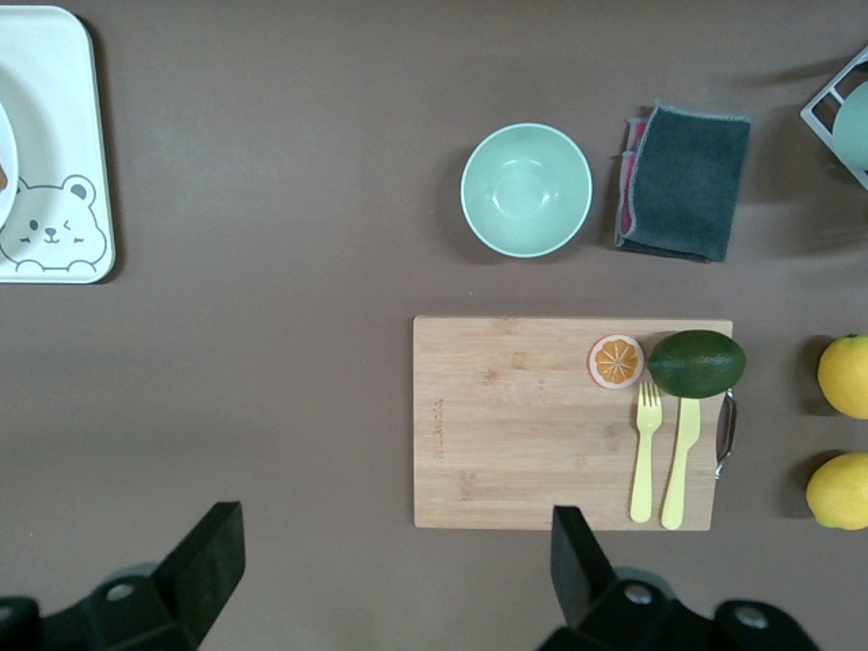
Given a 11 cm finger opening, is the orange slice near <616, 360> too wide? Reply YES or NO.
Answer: NO.
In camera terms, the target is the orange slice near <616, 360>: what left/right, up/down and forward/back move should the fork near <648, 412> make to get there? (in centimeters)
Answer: Left: 3.6 cm / up: 5.6 cm / back: 0.4 cm.
